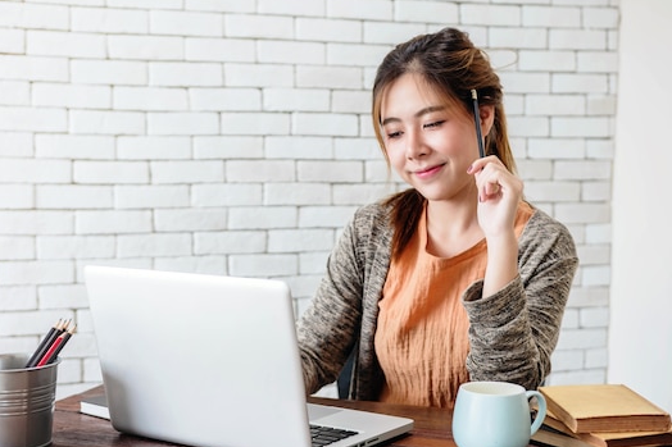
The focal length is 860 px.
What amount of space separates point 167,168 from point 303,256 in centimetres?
51

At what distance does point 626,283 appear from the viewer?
9.44ft

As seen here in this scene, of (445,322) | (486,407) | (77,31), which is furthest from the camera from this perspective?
(77,31)

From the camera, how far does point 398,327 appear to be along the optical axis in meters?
1.89

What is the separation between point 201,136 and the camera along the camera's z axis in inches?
105

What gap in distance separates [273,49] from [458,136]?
99 centimetres

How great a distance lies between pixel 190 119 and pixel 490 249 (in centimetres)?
133

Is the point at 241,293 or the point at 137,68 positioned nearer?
the point at 241,293

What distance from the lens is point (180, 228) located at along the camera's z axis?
2.66 meters

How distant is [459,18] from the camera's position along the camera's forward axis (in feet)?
9.16

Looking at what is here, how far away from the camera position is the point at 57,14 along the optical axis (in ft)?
8.39

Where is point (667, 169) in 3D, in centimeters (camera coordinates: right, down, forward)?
(109, -18, 279)

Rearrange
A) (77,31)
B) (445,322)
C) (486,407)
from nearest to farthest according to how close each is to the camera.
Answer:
(486,407) < (445,322) < (77,31)

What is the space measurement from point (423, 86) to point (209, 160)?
966 mm

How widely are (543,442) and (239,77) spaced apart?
170 cm

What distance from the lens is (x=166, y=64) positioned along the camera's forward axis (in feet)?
8.65

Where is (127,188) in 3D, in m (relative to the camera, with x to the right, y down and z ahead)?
(-0.63, -0.11, 2.63)

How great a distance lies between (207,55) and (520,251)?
128 cm

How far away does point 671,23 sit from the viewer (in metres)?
2.77

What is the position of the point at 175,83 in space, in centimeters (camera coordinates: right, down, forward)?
(-49, -43, 264)

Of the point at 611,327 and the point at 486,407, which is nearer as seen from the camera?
the point at 486,407

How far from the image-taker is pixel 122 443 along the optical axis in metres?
1.36

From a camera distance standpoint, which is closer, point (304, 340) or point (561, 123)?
point (304, 340)
